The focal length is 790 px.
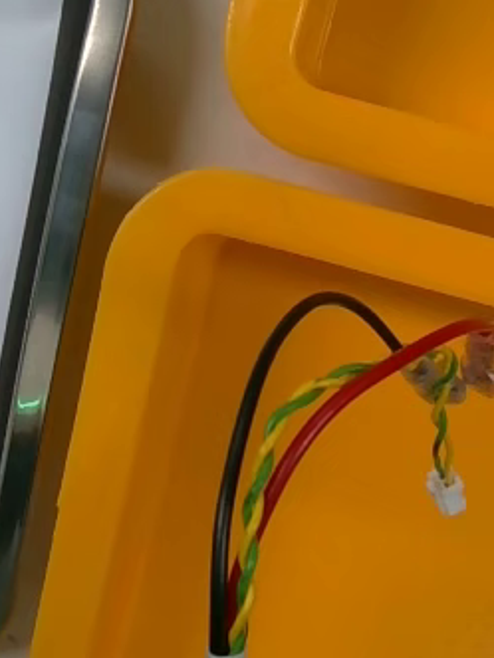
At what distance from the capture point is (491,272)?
0.178 metres

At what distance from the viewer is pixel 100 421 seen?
193mm

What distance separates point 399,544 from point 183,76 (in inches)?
6.56

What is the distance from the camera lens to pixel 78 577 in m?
0.203

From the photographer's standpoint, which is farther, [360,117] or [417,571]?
[417,571]

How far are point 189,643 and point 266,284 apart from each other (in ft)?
0.435

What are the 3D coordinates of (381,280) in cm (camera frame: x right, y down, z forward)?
(4.2, -1.5, 24.5)

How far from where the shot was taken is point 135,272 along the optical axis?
0.184m

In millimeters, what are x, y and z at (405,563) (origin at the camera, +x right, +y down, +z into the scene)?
(53, 79, 263)

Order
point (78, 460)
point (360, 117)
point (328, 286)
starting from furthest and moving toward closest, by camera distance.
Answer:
point (328, 286)
point (78, 460)
point (360, 117)

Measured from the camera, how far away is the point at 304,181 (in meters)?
0.242

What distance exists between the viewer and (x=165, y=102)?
24.2 centimetres

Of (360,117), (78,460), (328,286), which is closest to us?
(360,117)

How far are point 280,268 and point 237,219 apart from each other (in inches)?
2.73

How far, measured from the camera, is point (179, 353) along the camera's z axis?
0.787 feet

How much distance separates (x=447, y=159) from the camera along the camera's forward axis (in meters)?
0.174

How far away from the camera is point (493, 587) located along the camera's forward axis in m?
0.262

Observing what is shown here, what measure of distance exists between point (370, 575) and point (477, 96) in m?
0.158

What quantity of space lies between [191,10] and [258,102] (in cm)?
7.9

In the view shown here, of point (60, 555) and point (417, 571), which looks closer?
point (60, 555)

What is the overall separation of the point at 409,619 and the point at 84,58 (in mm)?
207

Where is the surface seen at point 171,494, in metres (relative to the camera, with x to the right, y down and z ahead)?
(-0.026, 0.057, 0.266)

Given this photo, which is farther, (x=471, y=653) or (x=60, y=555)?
(x=471, y=653)
